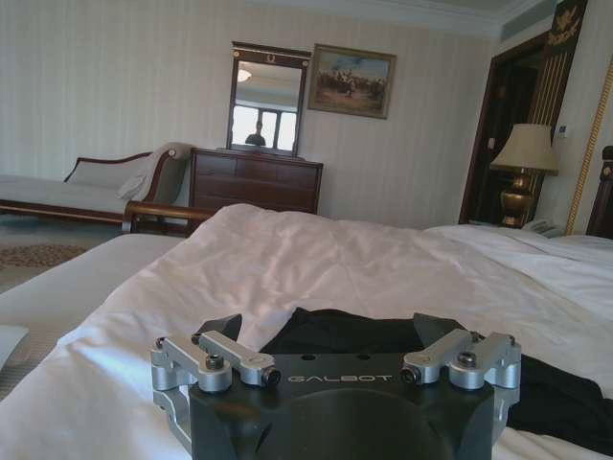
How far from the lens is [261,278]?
2.878ft

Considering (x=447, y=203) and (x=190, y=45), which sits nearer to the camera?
(x=190, y=45)

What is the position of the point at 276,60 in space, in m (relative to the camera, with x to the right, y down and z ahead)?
(-0.298, -1.614, 3.492)

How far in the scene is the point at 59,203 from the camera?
3.036 metres

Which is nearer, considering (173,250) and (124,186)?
(173,250)

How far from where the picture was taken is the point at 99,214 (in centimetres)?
305.6

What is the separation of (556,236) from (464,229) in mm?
911

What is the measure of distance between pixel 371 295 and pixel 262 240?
0.504 metres

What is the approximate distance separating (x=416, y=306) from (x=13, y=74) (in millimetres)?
4272

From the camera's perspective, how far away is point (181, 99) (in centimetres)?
355.9

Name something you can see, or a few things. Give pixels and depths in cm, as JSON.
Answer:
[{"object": "shirt", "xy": [383, 335], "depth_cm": 57.3}]

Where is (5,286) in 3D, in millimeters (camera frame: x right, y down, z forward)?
(-1675, 286, 2061)

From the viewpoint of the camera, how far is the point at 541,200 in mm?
2672

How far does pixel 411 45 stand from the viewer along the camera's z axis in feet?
11.702

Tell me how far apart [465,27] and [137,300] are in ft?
13.215

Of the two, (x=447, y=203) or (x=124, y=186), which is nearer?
(x=124, y=186)

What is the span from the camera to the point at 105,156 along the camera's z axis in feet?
11.912

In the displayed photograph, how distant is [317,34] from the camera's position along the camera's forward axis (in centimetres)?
350.6
